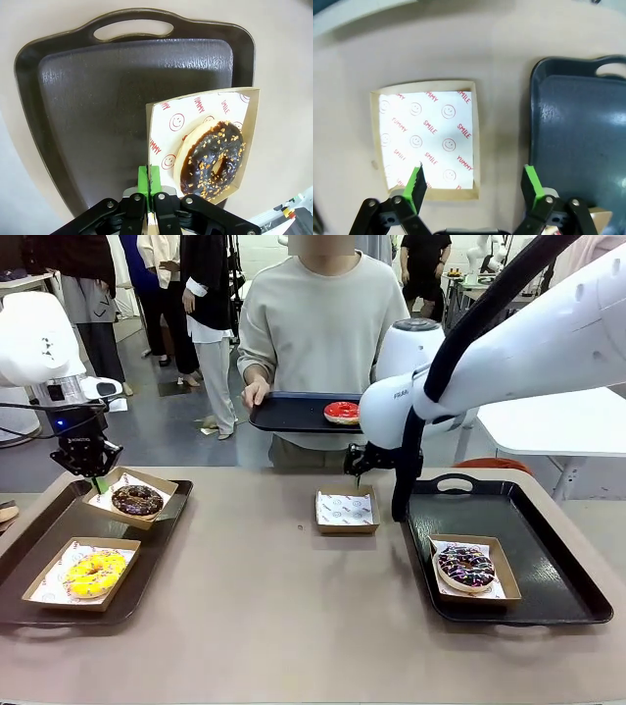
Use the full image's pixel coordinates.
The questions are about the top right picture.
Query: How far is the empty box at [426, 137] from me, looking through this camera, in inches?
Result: About 8.7 inches.
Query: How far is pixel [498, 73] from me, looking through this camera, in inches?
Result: About 8.1 inches.
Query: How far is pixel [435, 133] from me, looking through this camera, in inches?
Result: About 8.6 inches.
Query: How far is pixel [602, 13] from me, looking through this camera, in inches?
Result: About 7.0 inches.
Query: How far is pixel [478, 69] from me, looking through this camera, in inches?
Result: About 8.1 inches.
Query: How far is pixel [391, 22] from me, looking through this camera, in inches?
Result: About 8.0 inches.
